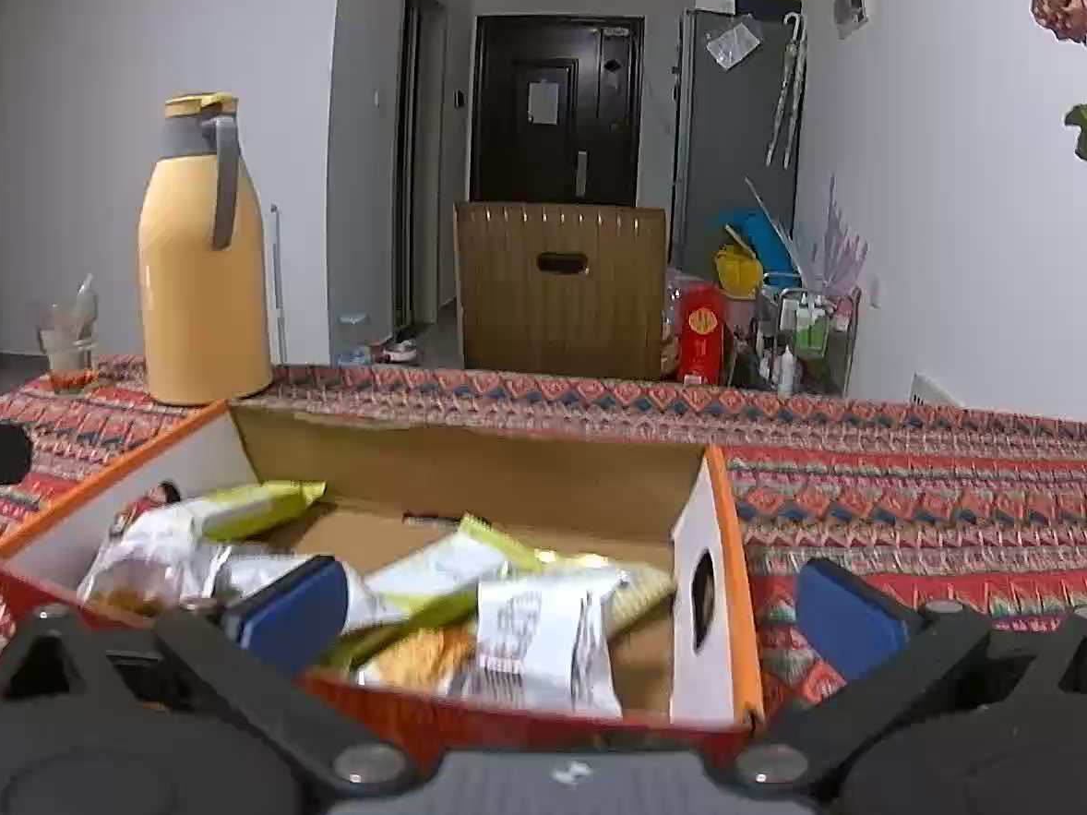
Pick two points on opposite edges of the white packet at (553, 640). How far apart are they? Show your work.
True size ≈ 5.0 cm
Opposite edges: (477, 638), (606, 642)
Size in the image = √((606 − 477)² + (642 − 638)²) = 129 px
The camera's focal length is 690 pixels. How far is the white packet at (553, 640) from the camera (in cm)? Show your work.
Depth = focal length × true size ÷ size in the image = 690 × 5.0 ÷ 129 = 26.7 cm
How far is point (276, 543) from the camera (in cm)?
38.6
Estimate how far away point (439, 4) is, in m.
3.559
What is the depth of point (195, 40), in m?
2.401
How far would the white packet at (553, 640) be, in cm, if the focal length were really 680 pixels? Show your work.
Depth = focal length × true size ÷ size in the image = 680 × 5.0 ÷ 129 = 26.4 cm
